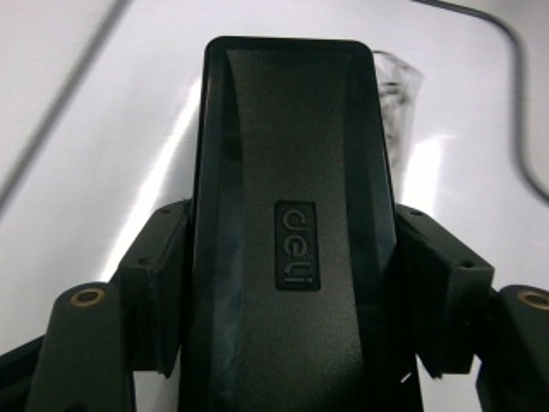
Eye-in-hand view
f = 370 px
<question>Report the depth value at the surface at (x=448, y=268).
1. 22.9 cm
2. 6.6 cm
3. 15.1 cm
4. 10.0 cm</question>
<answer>2. 6.6 cm</answer>
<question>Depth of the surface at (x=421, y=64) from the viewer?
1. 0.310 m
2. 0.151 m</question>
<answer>2. 0.151 m</answer>
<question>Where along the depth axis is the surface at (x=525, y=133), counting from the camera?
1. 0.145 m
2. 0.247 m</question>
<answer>1. 0.145 m</answer>
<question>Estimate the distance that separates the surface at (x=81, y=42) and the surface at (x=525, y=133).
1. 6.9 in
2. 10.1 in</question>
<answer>1. 6.9 in</answer>
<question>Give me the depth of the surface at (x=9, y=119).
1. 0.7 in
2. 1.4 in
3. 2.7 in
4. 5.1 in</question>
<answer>4. 5.1 in</answer>
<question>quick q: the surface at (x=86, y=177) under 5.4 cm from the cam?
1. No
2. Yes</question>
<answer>1. No</answer>
